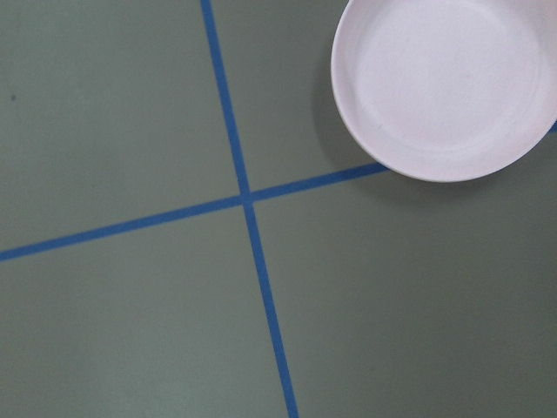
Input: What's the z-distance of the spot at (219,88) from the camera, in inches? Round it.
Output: I'd say 15 inches.
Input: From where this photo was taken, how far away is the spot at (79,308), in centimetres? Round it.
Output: 42 centimetres, roughly.
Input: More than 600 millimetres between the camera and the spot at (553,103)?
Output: no
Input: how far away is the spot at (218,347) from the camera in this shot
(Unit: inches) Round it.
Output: 16 inches from the camera.
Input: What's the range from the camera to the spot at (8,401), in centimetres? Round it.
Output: About 43 centimetres from the camera.
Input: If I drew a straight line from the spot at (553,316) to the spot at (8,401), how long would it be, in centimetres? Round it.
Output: My estimate is 55 centimetres.
